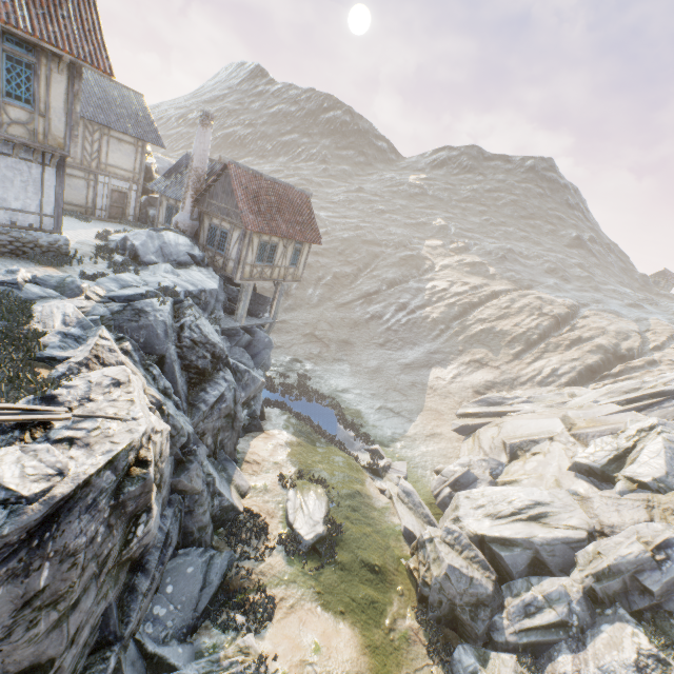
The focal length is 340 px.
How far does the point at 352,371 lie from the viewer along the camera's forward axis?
1382 inches

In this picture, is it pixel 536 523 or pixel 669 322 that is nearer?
pixel 536 523

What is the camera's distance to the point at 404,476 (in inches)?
885

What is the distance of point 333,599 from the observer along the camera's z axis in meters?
12.6

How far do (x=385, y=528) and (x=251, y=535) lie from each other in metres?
7.50

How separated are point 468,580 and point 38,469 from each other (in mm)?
14846

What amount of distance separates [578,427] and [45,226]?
31.4 m

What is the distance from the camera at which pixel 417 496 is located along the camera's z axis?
796 inches

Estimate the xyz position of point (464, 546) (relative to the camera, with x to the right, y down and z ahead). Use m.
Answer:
(5.72, 9.34, 15.06)

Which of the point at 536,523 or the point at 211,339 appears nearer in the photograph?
the point at 211,339

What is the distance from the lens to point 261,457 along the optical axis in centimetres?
1820

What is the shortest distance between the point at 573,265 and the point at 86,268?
81849 millimetres

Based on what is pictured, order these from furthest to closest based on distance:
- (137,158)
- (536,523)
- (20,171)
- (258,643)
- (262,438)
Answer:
(137,158)
(262,438)
(536,523)
(20,171)
(258,643)

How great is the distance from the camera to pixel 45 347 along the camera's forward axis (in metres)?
7.64

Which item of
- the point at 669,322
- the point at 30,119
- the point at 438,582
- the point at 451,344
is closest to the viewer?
the point at 30,119

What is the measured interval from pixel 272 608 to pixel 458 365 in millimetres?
30710

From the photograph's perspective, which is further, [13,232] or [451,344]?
[451,344]

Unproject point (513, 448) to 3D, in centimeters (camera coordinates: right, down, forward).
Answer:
(1219, 768, 2328)

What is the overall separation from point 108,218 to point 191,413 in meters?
18.9

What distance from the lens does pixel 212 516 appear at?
12.2m

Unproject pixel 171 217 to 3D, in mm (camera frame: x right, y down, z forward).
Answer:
(-11105, -8003, 22562)

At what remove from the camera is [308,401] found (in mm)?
28641

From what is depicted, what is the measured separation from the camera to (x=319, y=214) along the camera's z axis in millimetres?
66250
